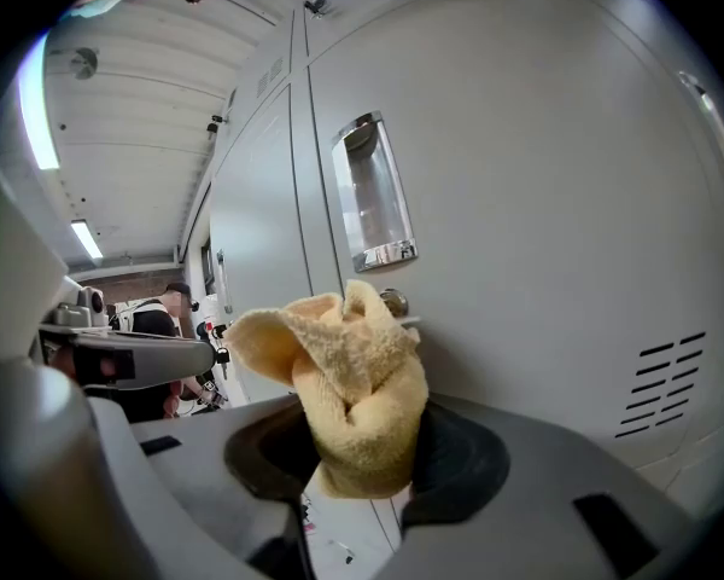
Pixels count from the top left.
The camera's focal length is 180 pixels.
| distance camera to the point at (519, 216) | 6.3 cm |
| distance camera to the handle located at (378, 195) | 10.1 cm |
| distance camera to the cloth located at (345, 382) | 6.1 cm |
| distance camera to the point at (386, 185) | 9.8 cm |
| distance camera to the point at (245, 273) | 20.8 cm |
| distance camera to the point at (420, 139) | 8.3 cm |
